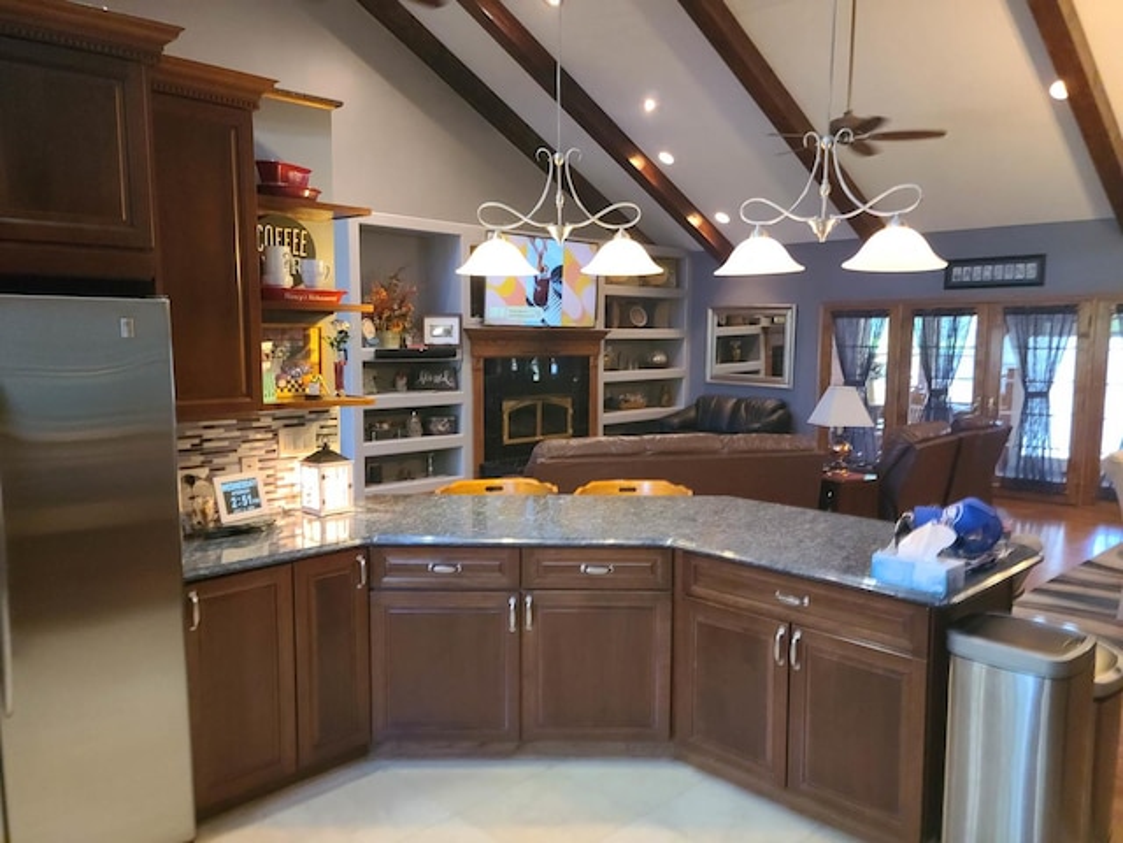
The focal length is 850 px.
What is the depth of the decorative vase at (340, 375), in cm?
372.5
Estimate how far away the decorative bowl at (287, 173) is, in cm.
333.4
